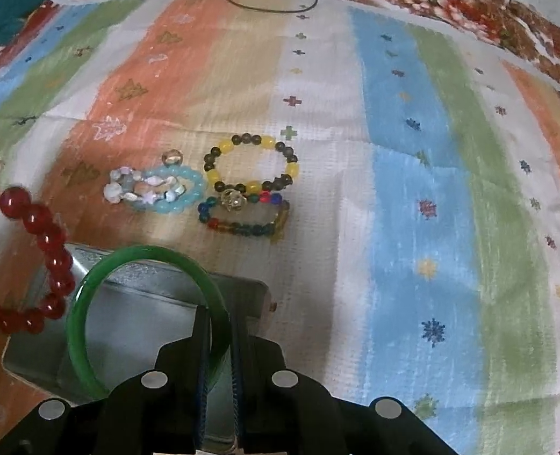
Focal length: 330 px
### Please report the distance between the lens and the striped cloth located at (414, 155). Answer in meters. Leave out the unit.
0.317

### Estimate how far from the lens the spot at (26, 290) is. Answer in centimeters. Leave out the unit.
20.0

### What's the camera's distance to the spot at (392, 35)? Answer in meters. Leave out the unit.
0.470

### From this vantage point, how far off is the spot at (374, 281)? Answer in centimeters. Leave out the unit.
24.5

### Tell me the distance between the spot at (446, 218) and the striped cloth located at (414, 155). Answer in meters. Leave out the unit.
0.074

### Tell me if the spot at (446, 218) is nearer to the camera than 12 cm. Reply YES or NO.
NO

